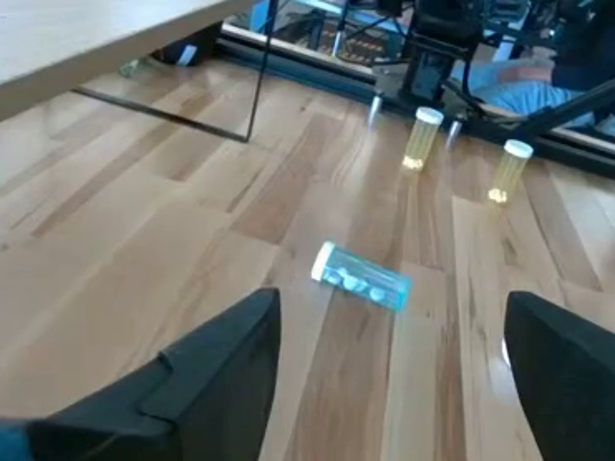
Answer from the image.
Q1. How far does the spot at pixel (131, 307) lie from the point of view of this shot? Use a full sentence.
A1. The depth at the spot at pixel (131, 307) is 30.7 centimeters.

Q2. What distance separates the spot at pixel (403, 359) from the camera? Tell me briefly.
A2. The depth of the spot at pixel (403, 359) is 31.7 centimeters.

Q3. is the spot at pixel (232, 455) closer than 5 centimeters to the camera
A3. No.

Q4. Can you measure the spot at pixel (131, 307) to the spot at pixel (121, 98)? Use a full sentence.
A4. The Euclidean distance from the spot at pixel (131, 307) to the spot at pixel (121, 98) measures 30.2 centimeters.

Q5. Relative to the spot at pixel (121, 98), how far back does the spot at pixel (456, 33) sit? Use a full sentence.
A5. In this image, the spot at pixel (456, 33) is behind the spot at pixel (121, 98) by roughly 10.3 centimeters.

Q6. Based on this photo, what's the distance between the spot at pixel (232, 455) and the spot at pixel (219, 450)? Use a full sentence.
A6. The estimated distance from the spot at pixel (219, 450) to the spot at pixel (232, 455) is 0.7 centimeters.

Q7. What's the z-distance of the spot at pixel (431, 178) from the camera? Use a full sentence.
A7. The estimated depth of the spot at pixel (431, 178) from the camera is 55.0 centimeters.

